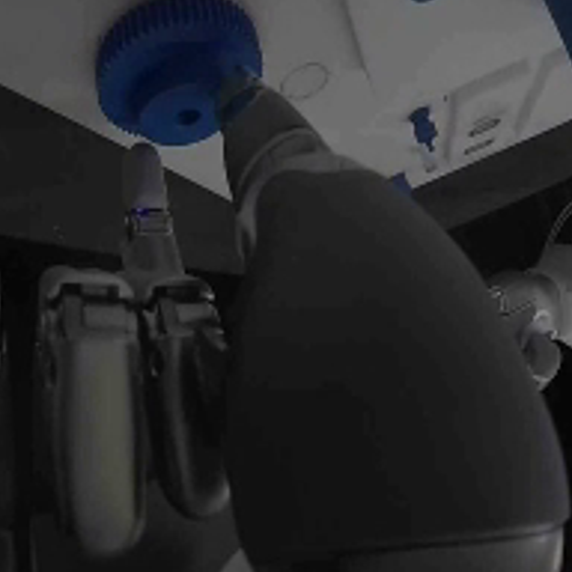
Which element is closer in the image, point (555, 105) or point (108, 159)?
point (108, 159)

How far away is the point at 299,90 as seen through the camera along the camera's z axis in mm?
177

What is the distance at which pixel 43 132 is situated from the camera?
0.150 meters

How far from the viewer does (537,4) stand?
134 mm

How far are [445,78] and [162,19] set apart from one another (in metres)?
0.165

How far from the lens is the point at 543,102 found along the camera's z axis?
0.838 feet

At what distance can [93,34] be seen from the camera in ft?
0.357

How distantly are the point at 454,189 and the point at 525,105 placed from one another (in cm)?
18.1

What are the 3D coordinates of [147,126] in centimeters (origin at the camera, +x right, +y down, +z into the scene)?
(-4.7, -4.3, 12.6)

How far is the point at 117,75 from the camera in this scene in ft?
0.370

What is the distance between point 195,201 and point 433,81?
162 millimetres

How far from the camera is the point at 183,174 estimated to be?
0.221m

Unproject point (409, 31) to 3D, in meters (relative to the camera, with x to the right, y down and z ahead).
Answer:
(0.048, -0.075, 0.135)

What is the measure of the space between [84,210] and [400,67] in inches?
7.53

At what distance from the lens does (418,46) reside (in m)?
0.146

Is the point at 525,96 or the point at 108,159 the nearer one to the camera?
the point at 108,159

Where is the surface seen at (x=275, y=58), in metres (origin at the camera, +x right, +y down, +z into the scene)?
(-0.003, -0.073, 0.150)

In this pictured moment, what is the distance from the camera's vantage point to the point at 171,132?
5.37 inches

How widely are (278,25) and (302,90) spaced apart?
0.046m

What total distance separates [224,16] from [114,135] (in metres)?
0.081
